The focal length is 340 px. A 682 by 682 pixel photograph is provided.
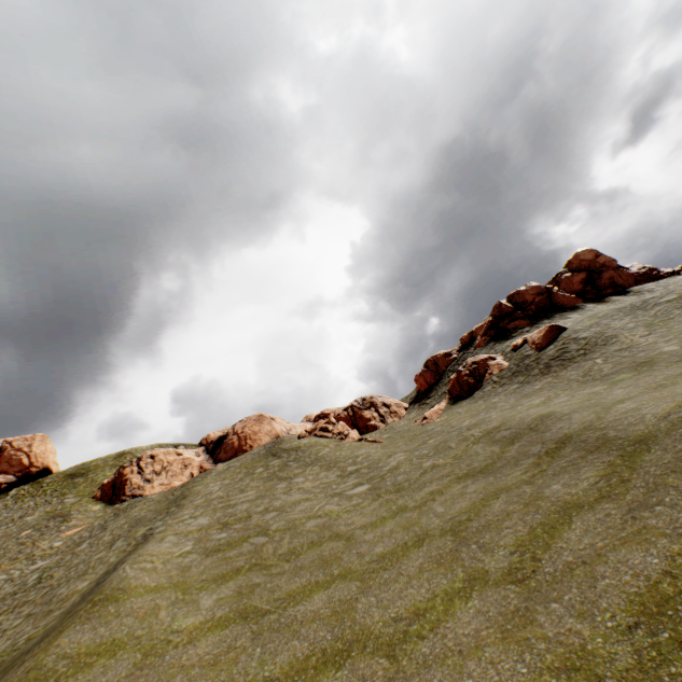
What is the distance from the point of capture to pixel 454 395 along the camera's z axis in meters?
34.8

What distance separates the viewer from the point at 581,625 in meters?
5.66

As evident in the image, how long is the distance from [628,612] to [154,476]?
49.8m

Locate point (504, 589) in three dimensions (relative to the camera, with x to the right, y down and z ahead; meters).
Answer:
(3.47, 5.29, 7.27)

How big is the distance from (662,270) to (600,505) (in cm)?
4551

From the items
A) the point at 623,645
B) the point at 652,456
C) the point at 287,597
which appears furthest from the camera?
the point at 287,597

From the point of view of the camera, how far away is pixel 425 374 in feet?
158

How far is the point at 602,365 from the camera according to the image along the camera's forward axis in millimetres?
19764

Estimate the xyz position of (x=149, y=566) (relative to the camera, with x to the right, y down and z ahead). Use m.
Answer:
(-8.41, 9.92, 15.06)

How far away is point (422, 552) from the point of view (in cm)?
1018

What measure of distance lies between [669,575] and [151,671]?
37.3 feet

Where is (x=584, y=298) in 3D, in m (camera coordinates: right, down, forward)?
(26.42, -4.45, 37.46)

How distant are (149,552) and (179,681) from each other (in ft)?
34.2

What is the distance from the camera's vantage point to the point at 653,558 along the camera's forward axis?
6.08m

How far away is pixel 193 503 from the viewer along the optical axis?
26.1 meters

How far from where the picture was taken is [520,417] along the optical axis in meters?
17.4

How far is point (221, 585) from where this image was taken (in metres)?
12.5

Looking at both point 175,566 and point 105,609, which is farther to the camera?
point 175,566

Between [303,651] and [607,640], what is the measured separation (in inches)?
240

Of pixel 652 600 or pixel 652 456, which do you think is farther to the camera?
pixel 652 456

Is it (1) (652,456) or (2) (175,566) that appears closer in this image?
(1) (652,456)

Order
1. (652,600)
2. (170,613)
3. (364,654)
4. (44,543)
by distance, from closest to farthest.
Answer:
1. (652,600)
2. (364,654)
3. (170,613)
4. (44,543)

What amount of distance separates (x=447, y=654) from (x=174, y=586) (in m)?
11.2
